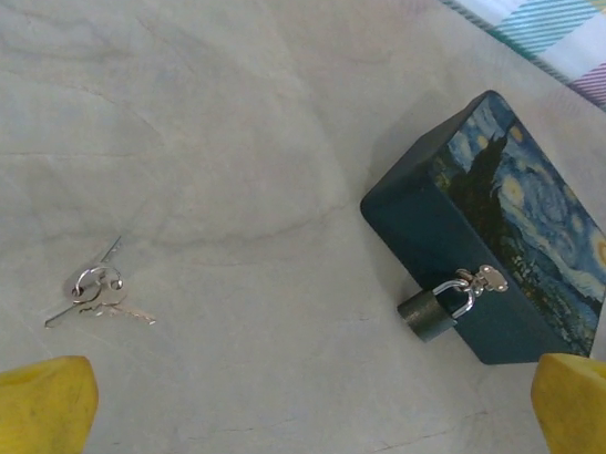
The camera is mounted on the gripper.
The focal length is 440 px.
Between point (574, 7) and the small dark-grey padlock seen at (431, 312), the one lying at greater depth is point (574, 7).
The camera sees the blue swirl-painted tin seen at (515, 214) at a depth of 12 in.
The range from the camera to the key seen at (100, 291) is 9 in.
